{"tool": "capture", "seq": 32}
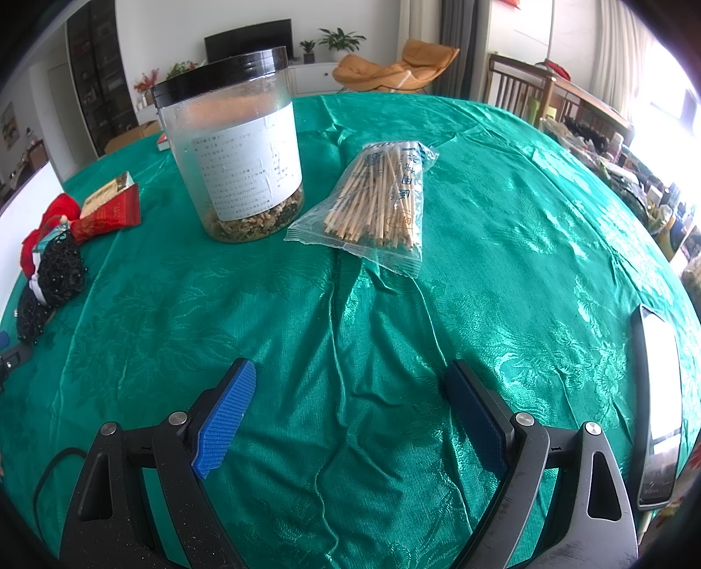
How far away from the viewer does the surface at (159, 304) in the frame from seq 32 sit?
14.3 cm
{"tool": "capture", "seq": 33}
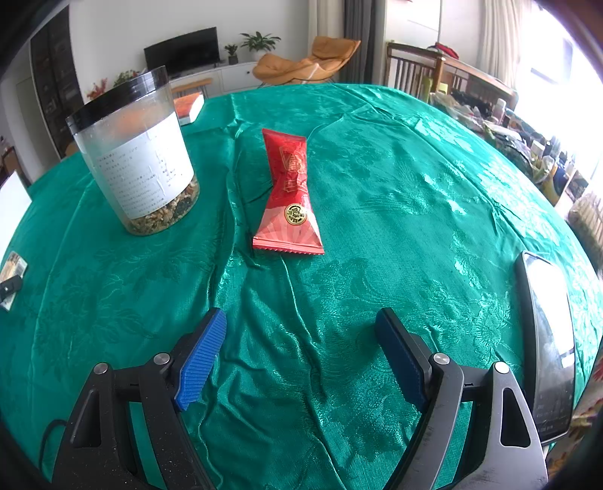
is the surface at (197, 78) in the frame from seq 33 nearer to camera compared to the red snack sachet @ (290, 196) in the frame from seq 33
nope
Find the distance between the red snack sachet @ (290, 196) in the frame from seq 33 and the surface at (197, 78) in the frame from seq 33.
272.8 cm
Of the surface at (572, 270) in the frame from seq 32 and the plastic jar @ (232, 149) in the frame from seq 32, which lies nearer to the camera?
the plastic jar @ (232, 149) in the frame from seq 32
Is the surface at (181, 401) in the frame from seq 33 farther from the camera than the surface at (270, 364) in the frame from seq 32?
nope
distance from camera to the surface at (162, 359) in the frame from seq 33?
6.8 cm
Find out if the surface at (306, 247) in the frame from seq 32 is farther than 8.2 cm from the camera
yep
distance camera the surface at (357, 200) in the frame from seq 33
18.1 cm
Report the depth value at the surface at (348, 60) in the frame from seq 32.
151.6 cm
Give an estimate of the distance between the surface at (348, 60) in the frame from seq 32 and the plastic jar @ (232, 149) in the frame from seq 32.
217.9 cm
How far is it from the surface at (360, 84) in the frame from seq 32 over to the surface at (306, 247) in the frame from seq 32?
182.5 cm
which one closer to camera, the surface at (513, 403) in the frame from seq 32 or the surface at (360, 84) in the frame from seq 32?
the surface at (513, 403) in the frame from seq 32
